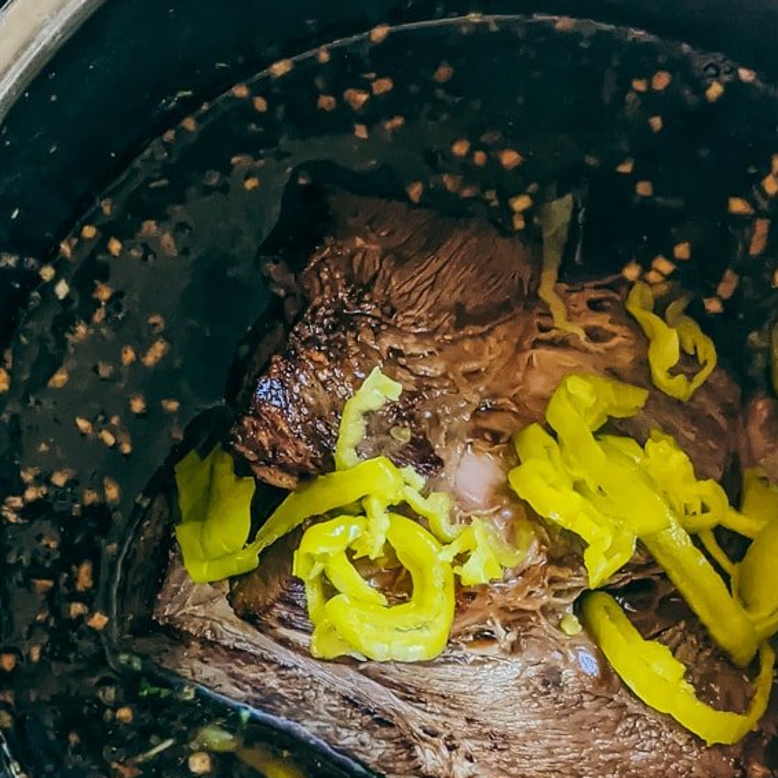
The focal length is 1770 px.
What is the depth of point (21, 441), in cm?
31.3
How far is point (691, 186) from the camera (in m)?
0.32
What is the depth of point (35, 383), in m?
0.31
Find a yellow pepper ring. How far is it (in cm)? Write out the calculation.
Pixel: (671, 676)
Endpoints: (581, 617), (753, 726)
Size in pixels = √((753 − 581)² + (726 − 617)²) = 204 px
True size ≈ 3.6 cm
Distance from the camera = focal length × true size ÷ size in pixels = 1770 × 3.6 ÷ 204 = 31.2 cm
